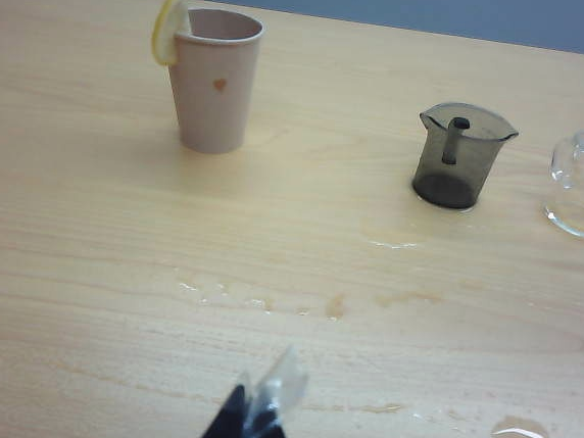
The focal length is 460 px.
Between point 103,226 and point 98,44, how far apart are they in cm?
32.4

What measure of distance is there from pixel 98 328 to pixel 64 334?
0.016 meters

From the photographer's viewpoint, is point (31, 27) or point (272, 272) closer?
point (272, 272)

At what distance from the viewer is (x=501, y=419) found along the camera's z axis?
22.1 cm

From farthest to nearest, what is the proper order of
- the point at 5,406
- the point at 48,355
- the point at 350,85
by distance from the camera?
the point at 350,85
the point at 48,355
the point at 5,406

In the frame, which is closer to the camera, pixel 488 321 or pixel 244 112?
pixel 488 321

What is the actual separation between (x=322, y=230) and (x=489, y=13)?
546 millimetres

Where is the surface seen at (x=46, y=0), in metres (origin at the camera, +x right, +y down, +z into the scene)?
(-0.332, -0.296, 0.631)

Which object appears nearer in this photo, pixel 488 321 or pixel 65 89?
pixel 488 321

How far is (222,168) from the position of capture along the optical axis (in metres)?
0.362

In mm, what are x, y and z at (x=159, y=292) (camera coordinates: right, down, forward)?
(-74, 41, 261)

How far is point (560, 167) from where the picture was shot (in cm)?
36.1

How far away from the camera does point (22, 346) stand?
8.92 inches

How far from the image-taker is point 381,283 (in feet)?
0.928

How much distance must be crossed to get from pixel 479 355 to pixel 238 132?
0.791 feet

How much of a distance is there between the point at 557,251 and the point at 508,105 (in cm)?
25.0

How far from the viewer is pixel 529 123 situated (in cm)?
48.7

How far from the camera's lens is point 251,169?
14.35 inches

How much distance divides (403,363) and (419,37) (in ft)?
1.873

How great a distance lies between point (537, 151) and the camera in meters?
0.440

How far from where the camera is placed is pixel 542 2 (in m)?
0.662

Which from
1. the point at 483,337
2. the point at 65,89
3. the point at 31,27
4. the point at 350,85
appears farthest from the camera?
the point at 31,27

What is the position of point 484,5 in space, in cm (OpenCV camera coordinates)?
(27.9, -30.9, 67.4)
